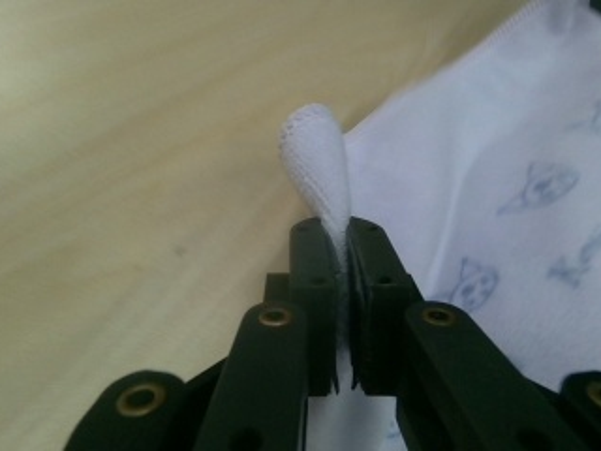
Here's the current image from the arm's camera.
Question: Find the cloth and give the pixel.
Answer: [318, 170]

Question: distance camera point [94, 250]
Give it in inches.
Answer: 5.4

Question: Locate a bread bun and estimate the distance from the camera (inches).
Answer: not visible

